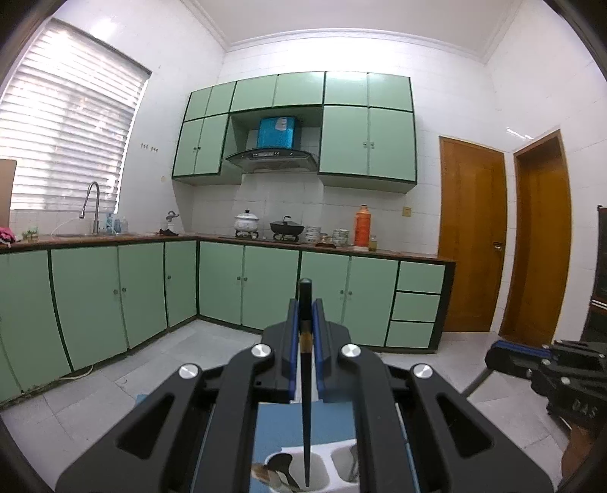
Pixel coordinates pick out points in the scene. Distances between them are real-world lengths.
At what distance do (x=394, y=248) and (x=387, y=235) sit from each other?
5.45 inches

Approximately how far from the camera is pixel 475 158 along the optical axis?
73.03 inches

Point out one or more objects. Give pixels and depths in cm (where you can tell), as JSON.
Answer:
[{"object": "dark spoon", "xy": [280, 468]}, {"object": "white utensil holder", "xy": [322, 470]}, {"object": "blue mat", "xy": [277, 424], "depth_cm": 37.8}, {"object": "black chopstick", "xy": [305, 398]}]

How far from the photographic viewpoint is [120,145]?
4.444ft

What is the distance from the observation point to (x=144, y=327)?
128.9cm

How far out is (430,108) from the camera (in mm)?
1919

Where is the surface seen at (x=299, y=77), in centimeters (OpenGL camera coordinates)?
(-5.1, 159.4, -174.1)

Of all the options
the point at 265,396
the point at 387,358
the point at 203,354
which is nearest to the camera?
the point at 265,396

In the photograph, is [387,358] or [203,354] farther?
[387,358]

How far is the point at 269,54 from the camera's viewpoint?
7.357 feet

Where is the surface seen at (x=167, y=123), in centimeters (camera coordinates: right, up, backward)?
(-141.9, 129.9, -184.5)

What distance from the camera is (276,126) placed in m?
1.979

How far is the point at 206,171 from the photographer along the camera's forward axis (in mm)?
1993

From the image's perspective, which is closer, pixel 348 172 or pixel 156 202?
pixel 348 172

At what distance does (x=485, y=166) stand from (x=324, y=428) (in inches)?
106.62

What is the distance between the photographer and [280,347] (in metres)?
0.084

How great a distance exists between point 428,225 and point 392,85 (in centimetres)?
136.5

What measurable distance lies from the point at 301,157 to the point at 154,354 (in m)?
1.861
